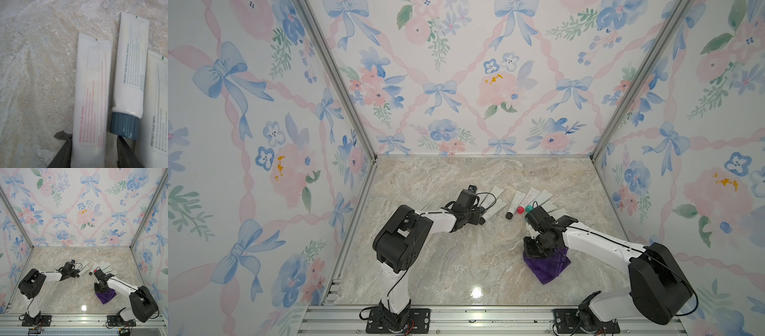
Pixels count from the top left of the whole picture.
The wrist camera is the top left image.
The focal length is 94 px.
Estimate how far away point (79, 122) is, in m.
0.08
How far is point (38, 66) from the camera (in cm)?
11.6
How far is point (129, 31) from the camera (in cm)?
12.9
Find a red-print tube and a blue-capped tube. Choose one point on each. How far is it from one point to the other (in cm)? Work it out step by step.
Red-print tube: pixel (91, 94), depth ≈ 9.1 cm
Blue-capped tube: pixel (129, 69), depth ≈ 10.9 cm
Difference in the image plane ≈ 4.9 cm
Depth difference = 10.9 - 9.1 = 1.8 cm
Total distance = sqrt(difference in the image plane^2 + depth difference^2) = sqrt(4.9^2 + 1.8^2) = 5.2 cm
